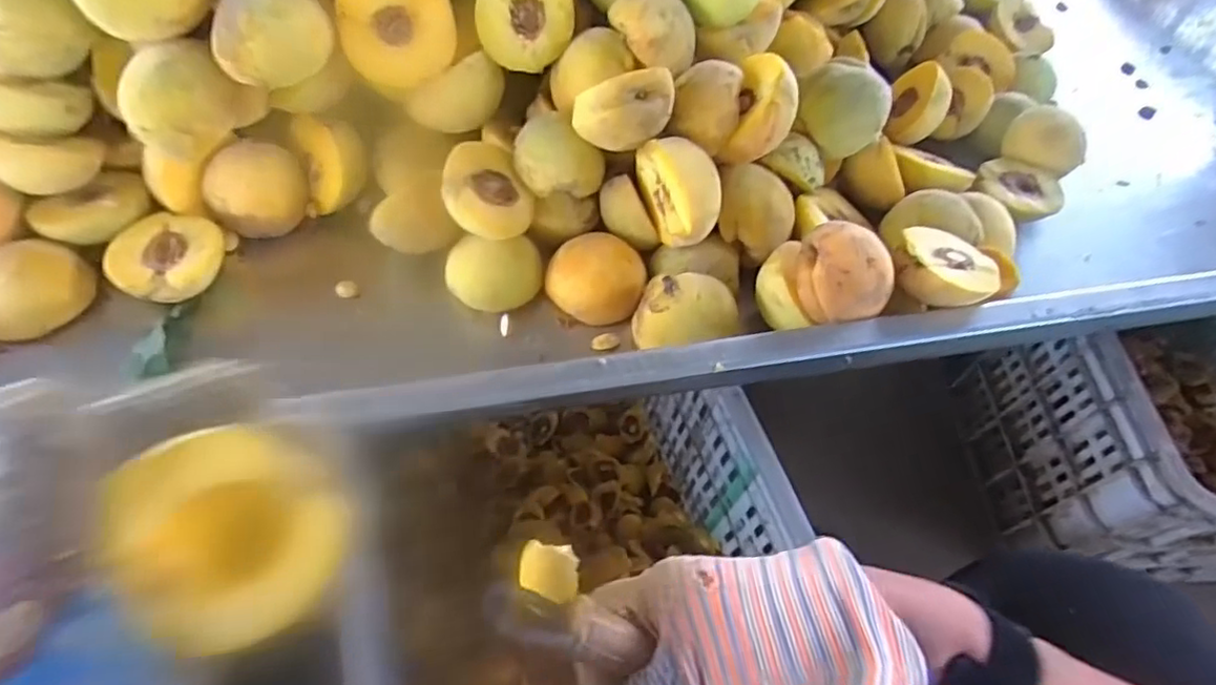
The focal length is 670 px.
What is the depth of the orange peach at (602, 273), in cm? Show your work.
Opposite edges: (544, 280), (647, 280)
Physical span ≈ 6.8 cm
Apparent span = 647 - 544 = 103 px
Distance = focal length * physical span / apparent span = 670 * 6.8 / 103 = 44.2 cm
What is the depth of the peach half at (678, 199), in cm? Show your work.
Opposite edges: (678, 136), (678, 248)
Physical span ≈ 7.2 cm
Apparent span = 248 - 136 = 112 px
Distance = focal length * physical span / apparent span = 670 * 7.2 / 112 = 43.1 cm
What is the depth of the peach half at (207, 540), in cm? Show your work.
Opposite edges: (93, 540), (350, 540)
Physical span ≈ 8.5 cm
Apparent span = 350 - 93 = 257 px
Distance = focal length * physical span / apparent span = 670 * 8.5 / 257 = 22.2 cm
